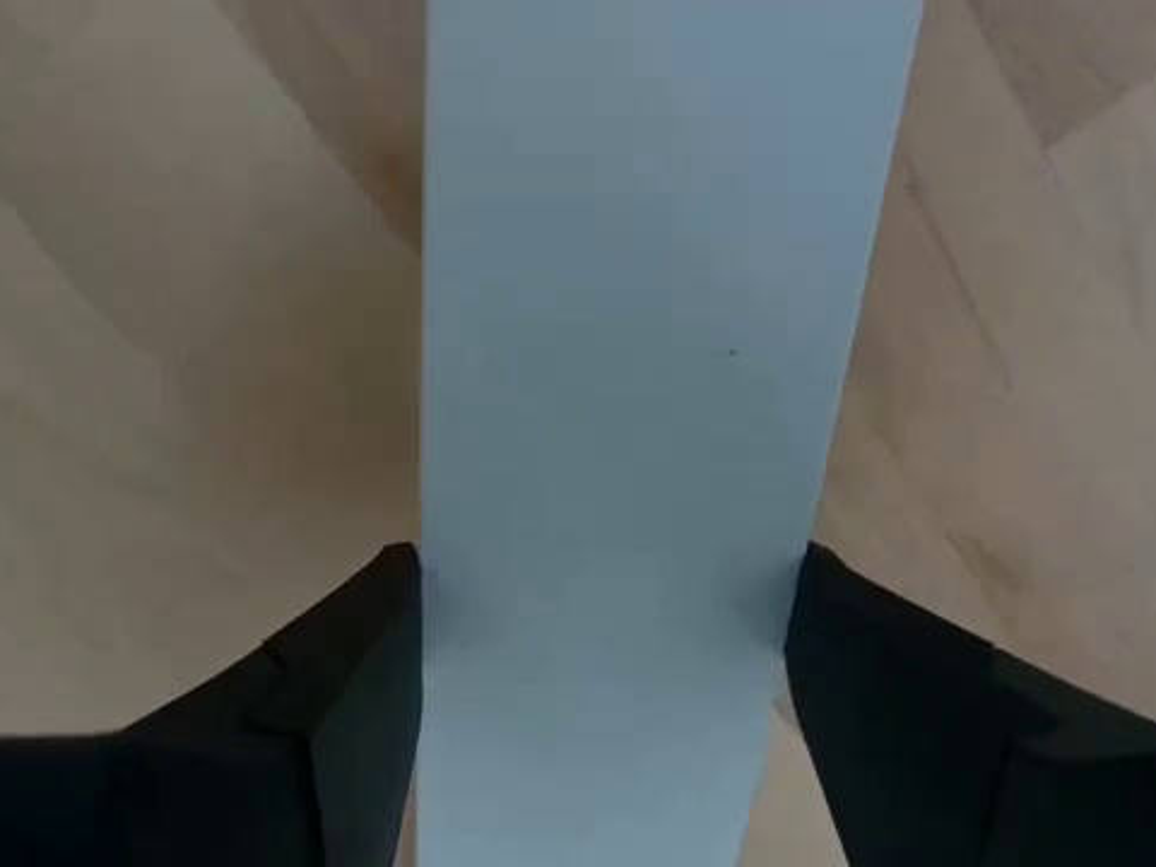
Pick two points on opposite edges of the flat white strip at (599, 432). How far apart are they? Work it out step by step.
Real size ≈ 4.7 cm
Endpoints: (421, 430), (830, 435)
Size in pixels = √((830 − 421)² + (435 − 430)²) = 409 px
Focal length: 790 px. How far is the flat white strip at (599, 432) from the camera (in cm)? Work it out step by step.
Distance from the camera = focal length × real size ÷ size in pixels = 790 × 4.7 ÷ 409 = 9.1 cm
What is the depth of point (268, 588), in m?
0.135
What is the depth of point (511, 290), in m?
0.086
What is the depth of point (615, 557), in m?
0.096
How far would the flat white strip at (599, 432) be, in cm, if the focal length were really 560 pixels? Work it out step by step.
Distance from the camera = focal length × real size ÷ size in pixels = 560 × 4.7 ÷ 409 = 6.4 cm
